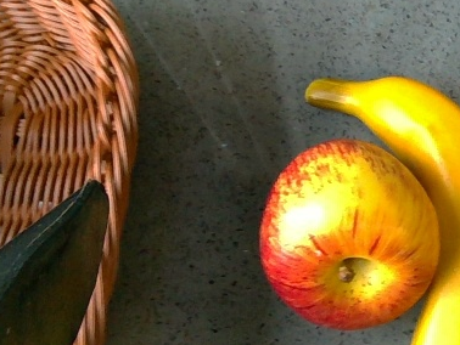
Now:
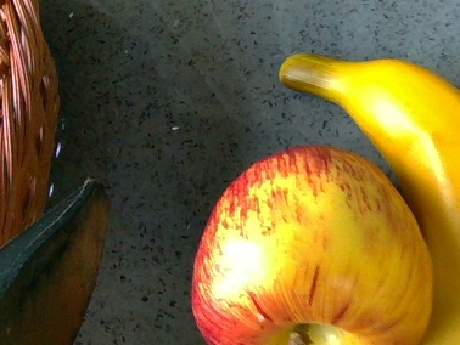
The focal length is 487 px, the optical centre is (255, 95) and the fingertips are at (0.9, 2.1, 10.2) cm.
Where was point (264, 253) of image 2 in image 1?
[318, 205]
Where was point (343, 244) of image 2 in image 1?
[373, 194]
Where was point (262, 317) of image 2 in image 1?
[319, 252]
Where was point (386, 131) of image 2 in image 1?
[393, 129]
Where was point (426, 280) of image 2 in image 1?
[433, 222]
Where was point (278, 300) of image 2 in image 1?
[330, 237]
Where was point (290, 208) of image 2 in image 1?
[332, 174]
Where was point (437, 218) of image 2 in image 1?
[438, 186]
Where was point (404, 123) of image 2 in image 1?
[407, 121]
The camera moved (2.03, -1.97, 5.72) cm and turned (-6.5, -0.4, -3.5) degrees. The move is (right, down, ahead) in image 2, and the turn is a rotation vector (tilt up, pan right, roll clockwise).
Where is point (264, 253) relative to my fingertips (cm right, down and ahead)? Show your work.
In image 1: (318, 205)
Lens distortion: small
With the camera's turn undone = (318, 205) rotated by (6.5, 0.4, 3.5) degrees = (315, 152)
Parallax in y = 152 - 253 = -101 px
Pixels from centre = 152 - 95 = 57 px
Depth = (focal length * move down - pixels from centre * move ahead) / parallax = (487 * (-1.97) - 57 * 5.72) / (-101) = (-959.39 - 326.04) / (-101) = -1285.43 / (-101) = 12.7 cm
Right of the camera = (x - centre x) * depth / focal length = (264 - 255) * 12.7 / 487 = 0.2 cm
Down from the camera = (y - centre y) * depth / focal length = (253 - 95) * 12.7 / 487 = 4.1 cm
Offset = (right, down, depth) - fingertips = (0.2, 4.1, 12.7) - (0.9, 2.1, 10.2) = (-0.7, 2.0, 2.5) cm
Between the fingers? no
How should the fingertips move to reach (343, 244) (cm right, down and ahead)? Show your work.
In image 1: (373, 194)
Lens distortion: small
With the camera's turn undone = (373, 194) rotated by (6.5, 0.4, 3.5) degrees = (370, 145)
Parallax in y = 145 - 244 = -99 px
Pixels from centre = 145 - 95 = 50 px
Depth = (focal length * move down - pixels from centre * move ahead) / parallax = (487 * (-1.97) - 50 * 5.72) / (-99) = (-959.39 - 286) / (-99) = -1245.39 / (-99) = 12.6 cm
Right of the camera = (x - centre x) * depth / focal length = (343 - 255) * 12.6 / 487 = 2.3 cm
Down from the camera = (y - centre y) * depth / focal length = (244 - 95) * 12.6 / 487 = 3.9 cm
Offset = (right, down, depth) - fingertips = (2.3, 3.9, 12.6) - (0.9, 2.1, 10.2) = (1.4, 1.8, 2.4) cm
Between the fingers? no
